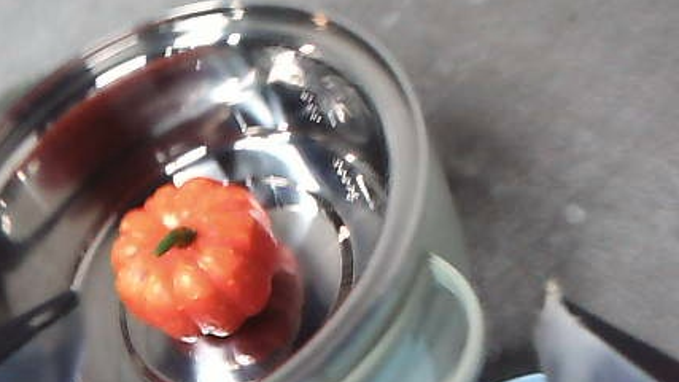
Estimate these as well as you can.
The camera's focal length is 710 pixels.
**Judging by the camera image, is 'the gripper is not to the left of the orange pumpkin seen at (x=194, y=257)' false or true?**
True

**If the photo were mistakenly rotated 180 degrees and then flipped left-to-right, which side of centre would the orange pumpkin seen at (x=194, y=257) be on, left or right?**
Left

